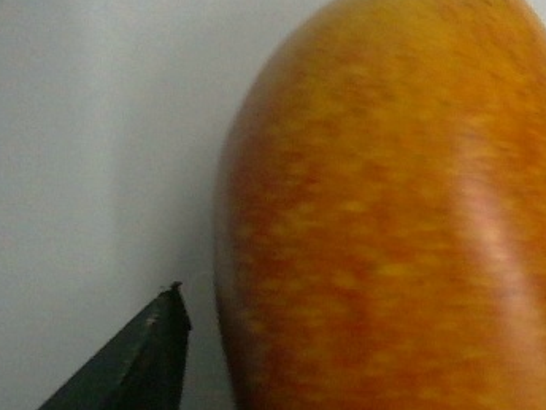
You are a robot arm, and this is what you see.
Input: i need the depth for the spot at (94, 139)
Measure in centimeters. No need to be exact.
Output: 11cm
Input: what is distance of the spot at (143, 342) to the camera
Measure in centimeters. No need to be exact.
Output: 9cm
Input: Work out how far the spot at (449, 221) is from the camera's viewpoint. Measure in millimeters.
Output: 61mm
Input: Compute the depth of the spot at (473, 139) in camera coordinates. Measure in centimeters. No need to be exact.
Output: 6cm
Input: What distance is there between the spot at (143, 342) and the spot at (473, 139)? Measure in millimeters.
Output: 50mm
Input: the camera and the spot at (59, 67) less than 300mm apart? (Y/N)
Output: Y
